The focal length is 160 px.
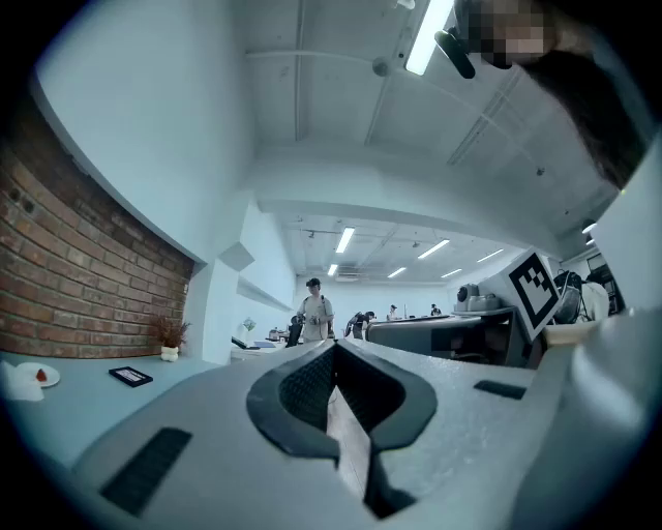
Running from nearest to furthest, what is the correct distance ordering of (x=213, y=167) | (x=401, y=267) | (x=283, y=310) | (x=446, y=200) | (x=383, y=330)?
(x=383, y=330) < (x=213, y=167) < (x=446, y=200) < (x=283, y=310) < (x=401, y=267)

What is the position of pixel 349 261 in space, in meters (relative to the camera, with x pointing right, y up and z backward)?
(0.532, 0.080, -4.945)

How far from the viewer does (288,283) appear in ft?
13.49

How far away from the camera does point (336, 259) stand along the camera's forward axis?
4.84m

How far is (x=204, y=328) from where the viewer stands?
84.7 cm

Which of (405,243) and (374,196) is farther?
(405,243)

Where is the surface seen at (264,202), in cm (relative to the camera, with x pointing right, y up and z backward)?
(-67.3, 60.9, -141.6)

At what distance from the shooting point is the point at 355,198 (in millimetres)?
1511

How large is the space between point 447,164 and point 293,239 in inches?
142.26

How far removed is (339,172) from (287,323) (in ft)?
14.25

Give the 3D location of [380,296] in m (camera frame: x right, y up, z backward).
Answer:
(1.594, -1.095, -5.039)

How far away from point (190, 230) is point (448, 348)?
1.23m

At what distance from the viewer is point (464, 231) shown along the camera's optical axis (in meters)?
1.80

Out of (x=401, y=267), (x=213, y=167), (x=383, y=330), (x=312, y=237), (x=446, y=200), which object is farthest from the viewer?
(x=401, y=267)

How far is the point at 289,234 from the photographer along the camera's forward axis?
11.829ft

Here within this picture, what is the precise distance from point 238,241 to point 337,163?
1411mm

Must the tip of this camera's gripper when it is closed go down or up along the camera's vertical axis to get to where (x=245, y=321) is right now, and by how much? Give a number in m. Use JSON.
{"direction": "down", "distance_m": 0.690}

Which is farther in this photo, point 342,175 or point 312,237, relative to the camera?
point 312,237

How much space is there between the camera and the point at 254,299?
92.85 inches

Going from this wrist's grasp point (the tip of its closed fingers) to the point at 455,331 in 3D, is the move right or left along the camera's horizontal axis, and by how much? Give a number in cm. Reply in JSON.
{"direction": "right", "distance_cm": 8.7}

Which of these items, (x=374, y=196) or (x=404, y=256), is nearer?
(x=374, y=196)

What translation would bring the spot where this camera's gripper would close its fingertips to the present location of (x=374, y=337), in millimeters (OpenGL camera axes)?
(30, -13, -20)

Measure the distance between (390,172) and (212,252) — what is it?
2084 mm

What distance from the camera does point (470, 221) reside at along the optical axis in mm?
1695

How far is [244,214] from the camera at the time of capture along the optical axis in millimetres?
1172

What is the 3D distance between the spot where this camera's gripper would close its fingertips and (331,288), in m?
4.95

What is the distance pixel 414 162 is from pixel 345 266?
12.188ft
